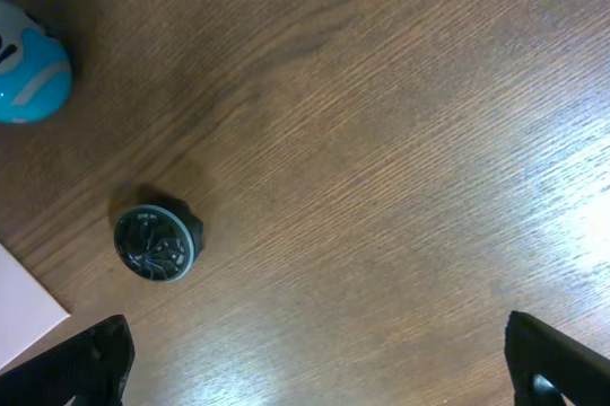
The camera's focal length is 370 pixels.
depth of the blue ball near (11, 79): 17.7 cm
left or right the blue ball near (11, 79): left
